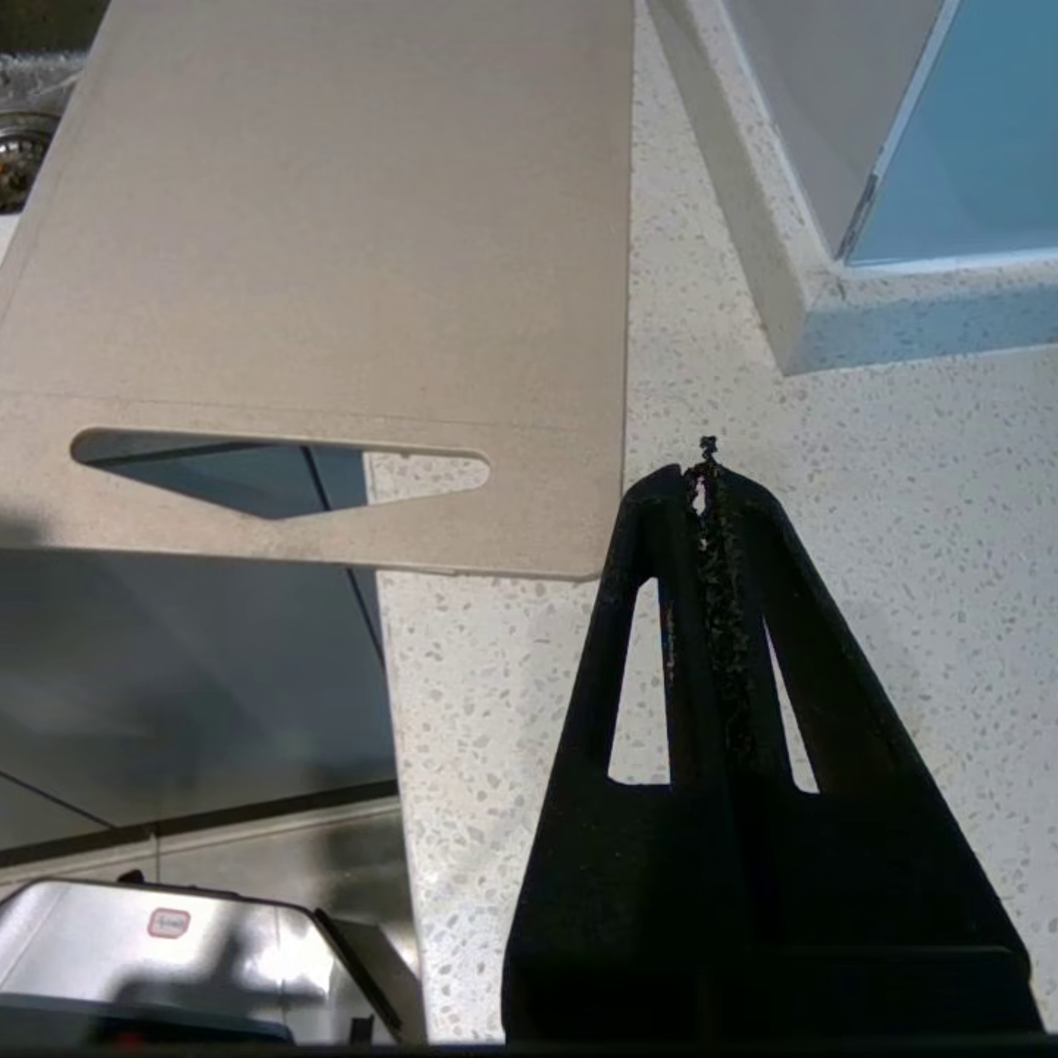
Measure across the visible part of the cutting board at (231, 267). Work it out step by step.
Actual size ≈ 25.6 cm
Opposite edges: (6, 255), (625, 290)
Apparent size = sqrt((625 - 6)^2 + (290 - 255)^2) = 620 px
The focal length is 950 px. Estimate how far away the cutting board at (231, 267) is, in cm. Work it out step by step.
Depth = focal length * actual size / apparent size = 950 * 25.6 / 620 = 39.2 cm
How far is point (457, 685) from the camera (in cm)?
32.9
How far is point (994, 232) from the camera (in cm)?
38.0
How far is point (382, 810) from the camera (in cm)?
109.1
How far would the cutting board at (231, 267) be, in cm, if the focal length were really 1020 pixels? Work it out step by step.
Depth = focal length * actual size / apparent size = 1020 * 25.6 / 620 = 42.1 cm
